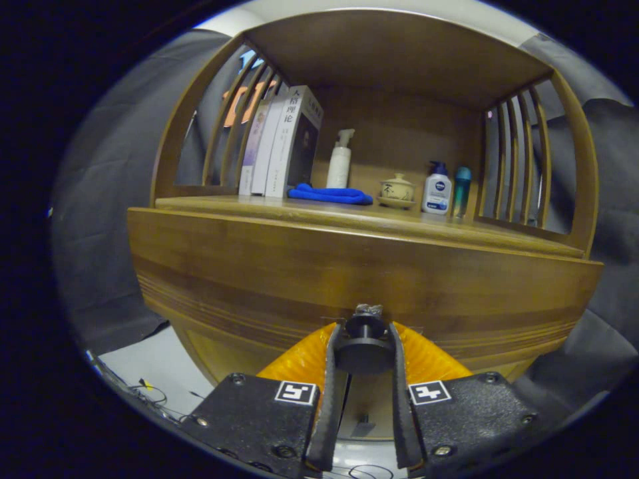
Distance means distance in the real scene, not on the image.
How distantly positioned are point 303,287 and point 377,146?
44.5cm

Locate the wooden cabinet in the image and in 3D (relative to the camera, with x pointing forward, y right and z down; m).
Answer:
(362, 266), at (0.153, 0.031, 0.023)

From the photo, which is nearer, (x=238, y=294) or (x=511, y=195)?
(x=238, y=294)

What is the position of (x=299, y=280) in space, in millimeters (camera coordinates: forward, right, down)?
(166, -16, 36)

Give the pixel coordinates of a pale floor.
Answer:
[159, 369]

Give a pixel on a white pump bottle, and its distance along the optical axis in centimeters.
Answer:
(436, 188), 41.7 centimeters

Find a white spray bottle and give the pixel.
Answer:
(339,159)

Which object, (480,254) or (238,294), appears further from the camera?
(238,294)

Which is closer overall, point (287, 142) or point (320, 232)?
point (320, 232)

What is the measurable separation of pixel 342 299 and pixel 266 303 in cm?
6.7

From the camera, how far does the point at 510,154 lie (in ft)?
0.913

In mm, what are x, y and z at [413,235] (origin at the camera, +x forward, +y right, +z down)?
(151, 71, -4)

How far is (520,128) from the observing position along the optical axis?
8.57 inches

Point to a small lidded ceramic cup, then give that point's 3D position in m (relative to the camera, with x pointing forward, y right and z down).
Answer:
(397, 189), at (0.404, 0.153, -0.117)

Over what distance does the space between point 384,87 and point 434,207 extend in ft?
1.285

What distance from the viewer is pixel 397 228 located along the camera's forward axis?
154 millimetres

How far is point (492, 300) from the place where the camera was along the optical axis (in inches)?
5.22

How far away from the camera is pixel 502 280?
0.421 feet

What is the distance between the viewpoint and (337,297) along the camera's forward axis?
0.528 ft

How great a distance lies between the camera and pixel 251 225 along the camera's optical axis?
16.7 cm

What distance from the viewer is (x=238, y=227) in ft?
0.557

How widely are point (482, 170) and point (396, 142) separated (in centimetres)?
23.8

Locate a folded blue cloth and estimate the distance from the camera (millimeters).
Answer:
(330, 194), 372 millimeters
